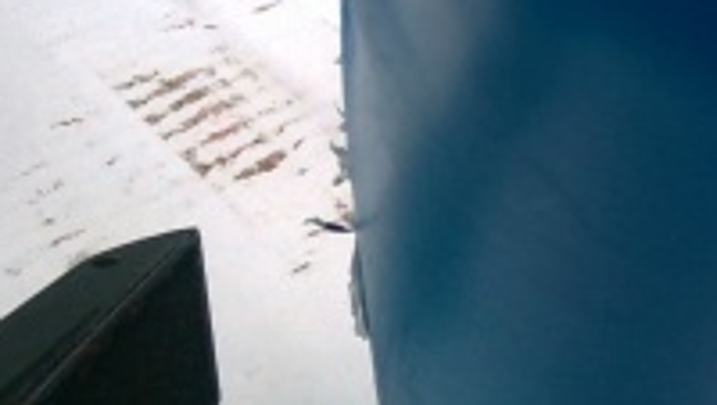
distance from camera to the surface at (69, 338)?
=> 0.075 m
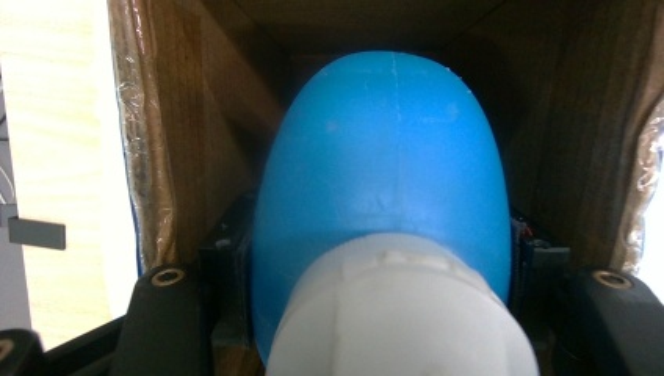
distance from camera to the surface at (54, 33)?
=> 0.237 m
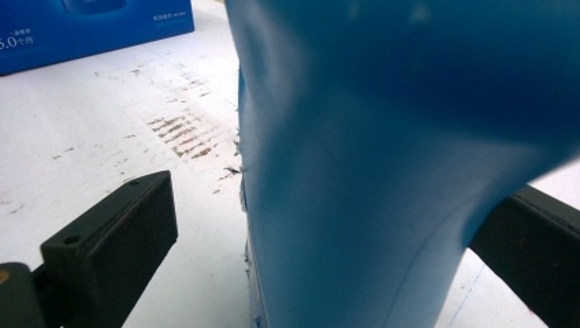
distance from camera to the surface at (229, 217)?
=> 0.187 m
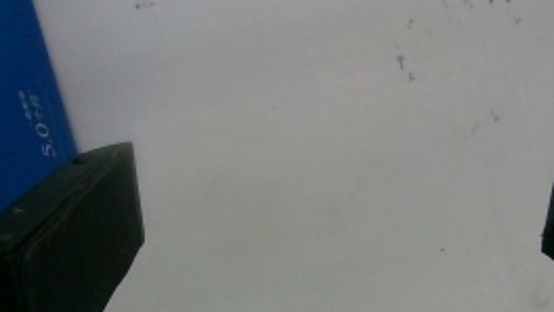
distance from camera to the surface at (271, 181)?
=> 0.255 m
